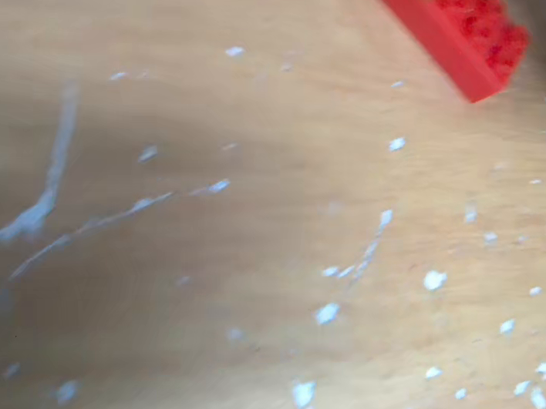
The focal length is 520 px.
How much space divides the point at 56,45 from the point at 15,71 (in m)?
0.01

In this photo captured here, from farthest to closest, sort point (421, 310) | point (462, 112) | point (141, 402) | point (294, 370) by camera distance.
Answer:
point (462, 112) > point (421, 310) > point (294, 370) > point (141, 402)

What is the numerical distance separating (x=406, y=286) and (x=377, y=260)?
0.02 meters

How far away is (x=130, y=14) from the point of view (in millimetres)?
174

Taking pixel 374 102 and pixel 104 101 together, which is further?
pixel 374 102

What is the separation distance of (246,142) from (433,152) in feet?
0.28

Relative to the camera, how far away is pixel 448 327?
0.21 m

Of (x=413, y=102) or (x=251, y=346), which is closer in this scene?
(x=251, y=346)

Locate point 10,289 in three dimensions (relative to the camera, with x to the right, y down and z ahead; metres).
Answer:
(-0.073, 0.021, 0.151)

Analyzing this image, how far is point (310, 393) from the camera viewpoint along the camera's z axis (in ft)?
0.60

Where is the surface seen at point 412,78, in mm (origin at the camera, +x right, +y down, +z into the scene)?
(62, -52, 220)

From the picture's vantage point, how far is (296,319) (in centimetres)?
18.4

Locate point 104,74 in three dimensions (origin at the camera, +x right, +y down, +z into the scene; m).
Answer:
(-0.054, -0.040, 0.168)

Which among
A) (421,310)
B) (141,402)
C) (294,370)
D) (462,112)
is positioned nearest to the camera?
(141,402)

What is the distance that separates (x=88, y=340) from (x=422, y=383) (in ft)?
0.40

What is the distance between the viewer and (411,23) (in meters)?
0.22

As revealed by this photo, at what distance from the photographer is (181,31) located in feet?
0.59

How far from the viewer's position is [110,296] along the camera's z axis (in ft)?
0.53

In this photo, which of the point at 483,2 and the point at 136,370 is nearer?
the point at 136,370

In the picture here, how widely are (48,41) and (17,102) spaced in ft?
0.07

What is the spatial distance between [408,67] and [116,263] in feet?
0.46

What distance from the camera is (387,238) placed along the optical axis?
0.20 meters

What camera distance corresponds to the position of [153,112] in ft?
0.57
